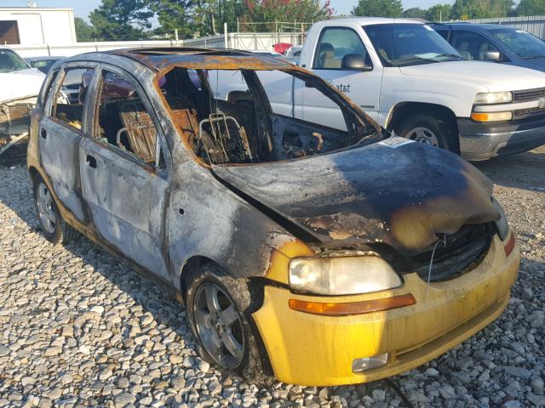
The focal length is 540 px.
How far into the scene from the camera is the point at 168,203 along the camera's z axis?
124 inches

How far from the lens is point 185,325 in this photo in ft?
11.8

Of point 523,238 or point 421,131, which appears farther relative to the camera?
point 421,131

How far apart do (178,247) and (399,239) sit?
124cm

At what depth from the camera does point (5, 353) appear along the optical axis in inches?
133

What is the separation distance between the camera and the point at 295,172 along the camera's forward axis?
3.23m

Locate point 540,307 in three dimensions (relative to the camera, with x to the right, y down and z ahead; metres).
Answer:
(1.81, 0.70, 3.65)

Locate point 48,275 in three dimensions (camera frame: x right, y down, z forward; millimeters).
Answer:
(-1861, 597, 4480)

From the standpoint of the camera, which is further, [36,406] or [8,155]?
[8,155]

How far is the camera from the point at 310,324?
2.47 meters

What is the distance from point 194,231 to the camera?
2939 millimetres

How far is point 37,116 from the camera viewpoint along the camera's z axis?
476cm

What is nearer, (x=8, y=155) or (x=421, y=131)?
(x=421, y=131)

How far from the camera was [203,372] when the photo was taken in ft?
10.2

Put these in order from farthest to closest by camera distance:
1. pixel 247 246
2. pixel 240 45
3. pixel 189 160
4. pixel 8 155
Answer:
1. pixel 240 45
2. pixel 8 155
3. pixel 189 160
4. pixel 247 246

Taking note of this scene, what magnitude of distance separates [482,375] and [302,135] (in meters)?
2.36

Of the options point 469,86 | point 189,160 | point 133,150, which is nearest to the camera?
point 189,160

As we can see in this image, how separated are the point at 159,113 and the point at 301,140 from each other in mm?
1558

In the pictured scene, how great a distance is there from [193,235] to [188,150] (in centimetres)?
55

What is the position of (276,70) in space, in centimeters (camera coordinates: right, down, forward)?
(3, -103, 416)

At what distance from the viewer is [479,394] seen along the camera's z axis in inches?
112

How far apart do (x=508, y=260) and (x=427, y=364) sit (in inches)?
29.4

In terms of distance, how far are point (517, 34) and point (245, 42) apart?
19.9 metres
